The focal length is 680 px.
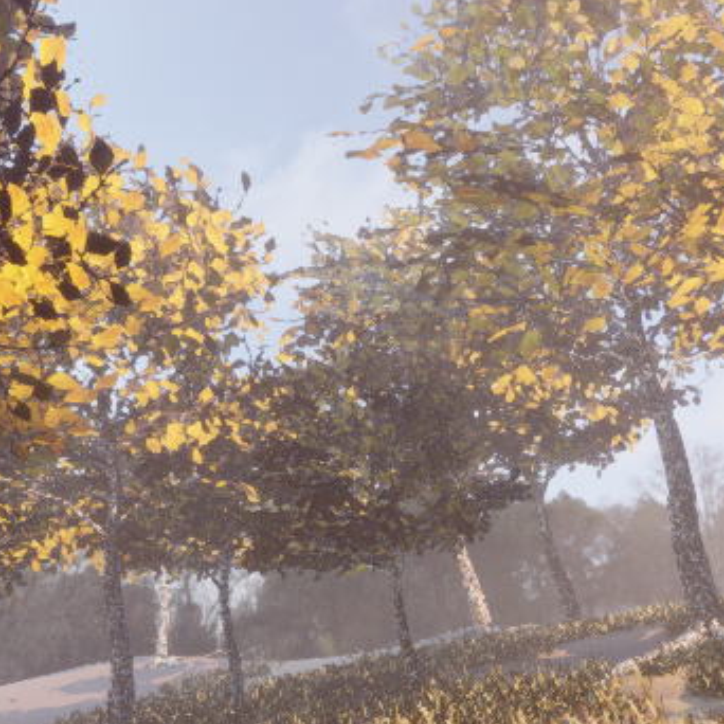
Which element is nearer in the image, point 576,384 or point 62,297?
point 62,297

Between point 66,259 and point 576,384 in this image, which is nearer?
point 66,259

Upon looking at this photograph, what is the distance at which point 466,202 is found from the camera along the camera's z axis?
94.2 feet

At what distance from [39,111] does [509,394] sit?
30.6 m

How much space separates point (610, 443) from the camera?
4577cm

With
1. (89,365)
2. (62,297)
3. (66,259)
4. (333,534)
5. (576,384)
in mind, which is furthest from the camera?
(576,384)

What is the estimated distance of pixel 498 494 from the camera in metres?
33.2

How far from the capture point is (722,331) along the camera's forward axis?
33.4 m

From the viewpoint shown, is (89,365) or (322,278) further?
(322,278)

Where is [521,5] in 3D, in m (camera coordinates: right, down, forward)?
(7.85, -17.52, 36.68)

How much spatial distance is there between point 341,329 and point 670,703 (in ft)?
111

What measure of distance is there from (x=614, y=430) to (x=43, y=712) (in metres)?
56.4

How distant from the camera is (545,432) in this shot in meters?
43.3

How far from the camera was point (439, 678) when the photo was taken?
3231cm

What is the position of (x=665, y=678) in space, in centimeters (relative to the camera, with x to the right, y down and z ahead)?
(1178, 1248, 2573)

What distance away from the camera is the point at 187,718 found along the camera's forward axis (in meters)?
36.4

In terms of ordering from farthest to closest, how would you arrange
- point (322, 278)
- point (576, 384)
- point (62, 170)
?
point (322, 278), point (576, 384), point (62, 170)

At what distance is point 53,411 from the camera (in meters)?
21.9

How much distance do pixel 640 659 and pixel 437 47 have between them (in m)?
31.7

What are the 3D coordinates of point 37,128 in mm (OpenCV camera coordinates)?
(-7250, -5053, 15357)

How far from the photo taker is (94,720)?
135 ft

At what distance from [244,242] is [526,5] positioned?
2033 cm

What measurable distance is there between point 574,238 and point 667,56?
7.22 m
